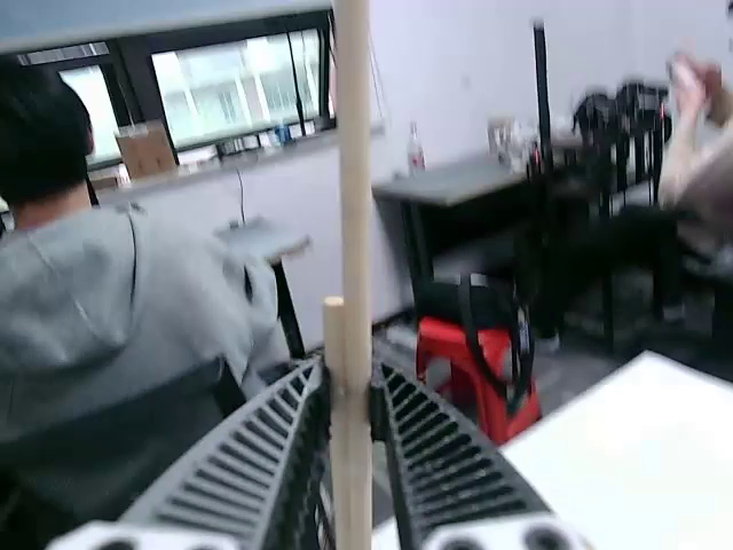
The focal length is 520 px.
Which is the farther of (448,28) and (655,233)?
(448,28)

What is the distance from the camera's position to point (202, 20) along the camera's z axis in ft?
7.637

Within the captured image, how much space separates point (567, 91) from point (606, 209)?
1249 mm

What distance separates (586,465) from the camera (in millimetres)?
574

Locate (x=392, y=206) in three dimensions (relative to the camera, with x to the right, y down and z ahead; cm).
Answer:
(19.4, -32.2, 268.9)

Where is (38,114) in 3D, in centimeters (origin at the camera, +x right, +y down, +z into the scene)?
(-41.0, -20.1, 67.6)

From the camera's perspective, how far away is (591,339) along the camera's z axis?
85.55 inches

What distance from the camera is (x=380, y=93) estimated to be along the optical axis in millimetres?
2727

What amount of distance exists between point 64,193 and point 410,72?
238.9 centimetres

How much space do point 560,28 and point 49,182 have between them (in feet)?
10.208

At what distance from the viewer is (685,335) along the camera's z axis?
6.605 feet

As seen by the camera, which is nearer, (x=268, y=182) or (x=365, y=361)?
(x=365, y=361)

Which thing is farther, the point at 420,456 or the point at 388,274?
the point at 388,274

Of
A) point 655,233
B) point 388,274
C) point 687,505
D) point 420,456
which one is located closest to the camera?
point 420,456

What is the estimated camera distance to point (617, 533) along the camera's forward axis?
49.1cm

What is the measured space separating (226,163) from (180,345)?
5.692 ft

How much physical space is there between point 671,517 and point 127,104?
2405 millimetres

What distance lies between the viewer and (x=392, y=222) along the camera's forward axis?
270.8 centimetres

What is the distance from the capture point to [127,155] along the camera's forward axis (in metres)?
2.176

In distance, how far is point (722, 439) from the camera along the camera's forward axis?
566 mm

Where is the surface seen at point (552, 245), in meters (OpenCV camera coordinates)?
(0.821, -0.096, 2.162)

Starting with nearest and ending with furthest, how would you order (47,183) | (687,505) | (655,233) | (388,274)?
(687,505) → (47,183) → (655,233) → (388,274)

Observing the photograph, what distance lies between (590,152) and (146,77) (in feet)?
6.362
